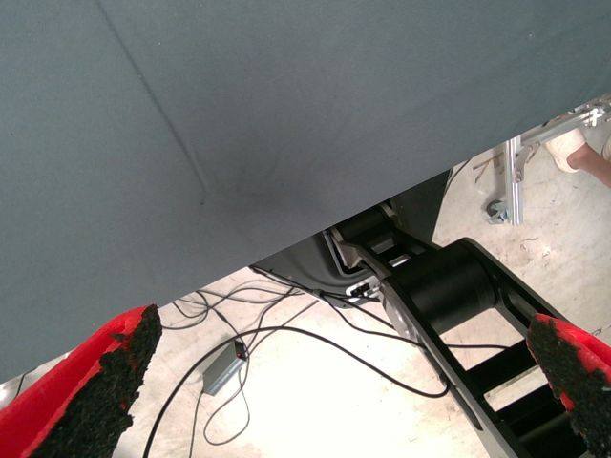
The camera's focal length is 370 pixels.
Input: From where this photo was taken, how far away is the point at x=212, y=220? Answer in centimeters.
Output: Around 28.2 cm.
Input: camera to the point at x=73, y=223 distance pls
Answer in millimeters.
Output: Around 253 mm.
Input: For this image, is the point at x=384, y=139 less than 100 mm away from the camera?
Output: No.
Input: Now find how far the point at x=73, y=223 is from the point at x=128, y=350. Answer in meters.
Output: 0.217 m or so.
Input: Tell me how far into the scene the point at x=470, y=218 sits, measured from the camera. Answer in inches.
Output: About 65.1 in from the camera.
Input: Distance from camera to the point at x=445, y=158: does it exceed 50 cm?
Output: No.
